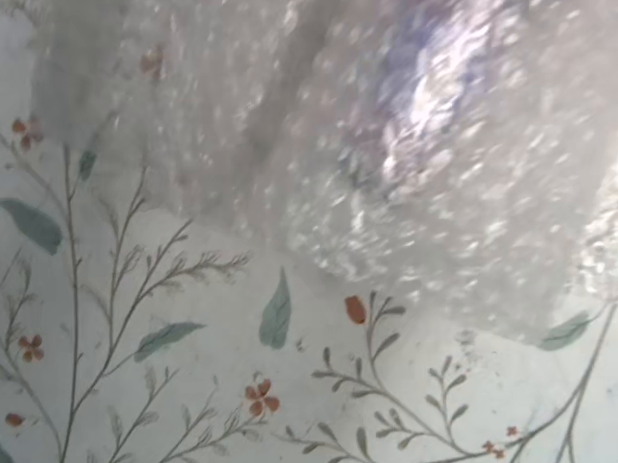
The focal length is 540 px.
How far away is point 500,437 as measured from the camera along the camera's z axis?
20.7cm

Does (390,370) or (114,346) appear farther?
(114,346)

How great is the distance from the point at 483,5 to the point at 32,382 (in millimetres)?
236

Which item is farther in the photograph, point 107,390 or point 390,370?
point 107,390

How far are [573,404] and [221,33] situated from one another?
0.622ft

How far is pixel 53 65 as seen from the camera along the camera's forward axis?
231mm

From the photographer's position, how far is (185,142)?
0.221m

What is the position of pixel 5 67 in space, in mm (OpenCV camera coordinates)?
(-119, -63, 237)

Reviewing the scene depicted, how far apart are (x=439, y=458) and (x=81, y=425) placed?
0.154m

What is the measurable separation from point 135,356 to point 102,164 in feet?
0.249

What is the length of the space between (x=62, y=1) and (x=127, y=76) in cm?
3.7

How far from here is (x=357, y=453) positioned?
22.5cm

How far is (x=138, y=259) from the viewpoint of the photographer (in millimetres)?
236

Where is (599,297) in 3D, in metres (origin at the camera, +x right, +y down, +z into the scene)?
(0.109, 0.023, 0.186)

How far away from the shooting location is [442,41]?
134mm

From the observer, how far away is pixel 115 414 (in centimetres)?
25.2

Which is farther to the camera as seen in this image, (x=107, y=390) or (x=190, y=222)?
(x=107, y=390)

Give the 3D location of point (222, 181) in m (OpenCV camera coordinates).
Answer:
(-0.032, -0.019, 0.220)

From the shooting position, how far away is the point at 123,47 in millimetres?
222

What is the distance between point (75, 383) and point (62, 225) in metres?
0.064

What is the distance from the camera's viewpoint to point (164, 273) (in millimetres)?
234
